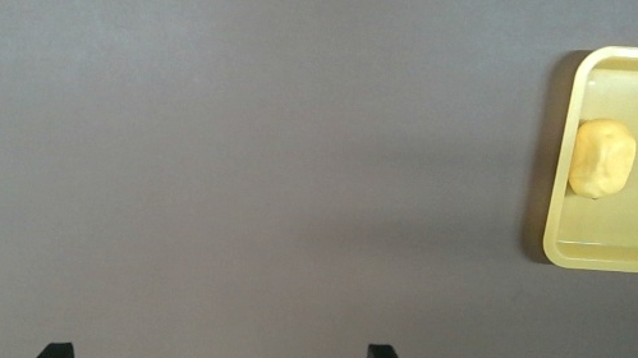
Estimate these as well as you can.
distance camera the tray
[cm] The z-distance from the camera to the tray is 59.6 centimetres.
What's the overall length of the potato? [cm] In the real world, the longest dimension of the potato is about 9.0 centimetres.
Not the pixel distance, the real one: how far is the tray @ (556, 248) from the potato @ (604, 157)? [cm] distance from the tray to the potato is roughly 11.8 centimetres
